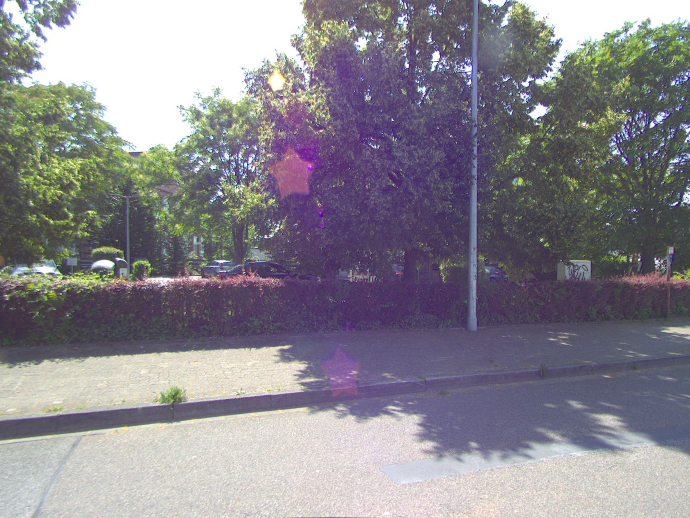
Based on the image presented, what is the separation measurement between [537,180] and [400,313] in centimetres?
717

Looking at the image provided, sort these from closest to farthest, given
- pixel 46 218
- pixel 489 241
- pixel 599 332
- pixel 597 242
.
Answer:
pixel 46 218 → pixel 599 332 → pixel 489 241 → pixel 597 242

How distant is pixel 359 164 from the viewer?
810cm

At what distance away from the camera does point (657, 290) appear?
12.6m

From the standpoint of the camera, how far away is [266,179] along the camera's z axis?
32.8 feet

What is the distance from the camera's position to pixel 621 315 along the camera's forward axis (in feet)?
39.3

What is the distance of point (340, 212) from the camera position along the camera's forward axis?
27.3 feet

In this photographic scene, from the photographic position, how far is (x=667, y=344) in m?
8.44

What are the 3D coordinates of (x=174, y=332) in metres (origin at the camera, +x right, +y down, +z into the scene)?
(-2.91, 1.20, 7.16)

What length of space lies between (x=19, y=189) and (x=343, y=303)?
6441 mm

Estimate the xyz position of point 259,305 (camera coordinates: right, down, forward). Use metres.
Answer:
(-1.57, 0.82, 7.73)

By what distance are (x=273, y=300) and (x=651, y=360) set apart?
6599 millimetres

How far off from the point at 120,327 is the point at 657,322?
41.9 ft

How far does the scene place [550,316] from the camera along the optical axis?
35.5 feet

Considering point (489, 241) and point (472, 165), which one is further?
point (489, 241)

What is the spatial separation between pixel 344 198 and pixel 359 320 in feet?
7.72

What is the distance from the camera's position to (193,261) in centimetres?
4156

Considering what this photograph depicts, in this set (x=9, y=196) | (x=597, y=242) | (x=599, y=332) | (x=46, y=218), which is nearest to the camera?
(x=9, y=196)

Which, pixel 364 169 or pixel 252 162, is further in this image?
pixel 252 162

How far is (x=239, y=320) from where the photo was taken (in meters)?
7.60

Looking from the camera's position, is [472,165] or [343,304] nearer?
[343,304]

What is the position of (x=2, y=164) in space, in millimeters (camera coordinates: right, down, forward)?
(-6172, -1636, 7479)

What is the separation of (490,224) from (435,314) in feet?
13.4
